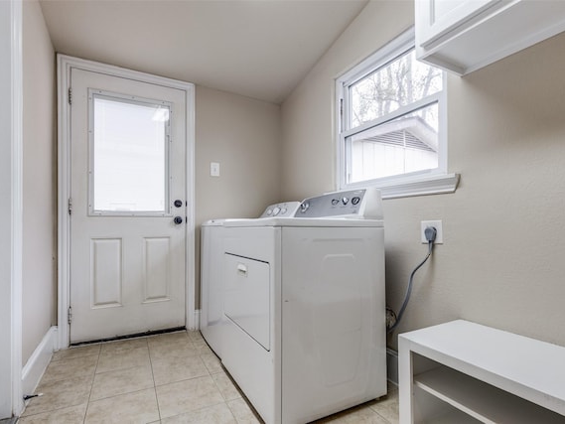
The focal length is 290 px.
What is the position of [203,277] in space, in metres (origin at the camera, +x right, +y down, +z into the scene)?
(-0.61, 0.51, 2.25)

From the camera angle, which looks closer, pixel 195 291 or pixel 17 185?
pixel 17 185

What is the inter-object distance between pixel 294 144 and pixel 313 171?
40 cm

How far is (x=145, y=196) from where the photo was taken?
223 cm

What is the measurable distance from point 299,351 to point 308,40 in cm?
194

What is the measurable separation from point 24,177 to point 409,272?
192 centimetres

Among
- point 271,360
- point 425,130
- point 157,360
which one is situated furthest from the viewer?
point 157,360

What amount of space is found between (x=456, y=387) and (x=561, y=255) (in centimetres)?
57

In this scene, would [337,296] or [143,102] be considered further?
[143,102]

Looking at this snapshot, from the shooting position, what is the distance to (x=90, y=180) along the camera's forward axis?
6.75 ft

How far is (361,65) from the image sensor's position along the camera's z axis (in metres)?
1.82

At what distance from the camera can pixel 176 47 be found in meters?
2.00

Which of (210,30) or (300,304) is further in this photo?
(210,30)

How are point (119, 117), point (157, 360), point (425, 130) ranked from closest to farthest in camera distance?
point (425, 130), point (157, 360), point (119, 117)

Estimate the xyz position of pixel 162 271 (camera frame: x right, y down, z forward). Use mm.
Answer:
(-932, 462, 2259)

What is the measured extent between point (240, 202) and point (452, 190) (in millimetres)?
1685

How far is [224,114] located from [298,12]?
101cm

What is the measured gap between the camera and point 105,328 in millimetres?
2075

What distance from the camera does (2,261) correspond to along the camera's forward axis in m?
1.21

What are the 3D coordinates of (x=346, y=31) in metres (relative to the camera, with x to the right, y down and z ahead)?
(0.42, -1.19, 1.92)

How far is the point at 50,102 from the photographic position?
74.1 inches

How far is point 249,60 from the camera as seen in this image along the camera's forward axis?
2181 millimetres

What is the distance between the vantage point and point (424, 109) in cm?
151
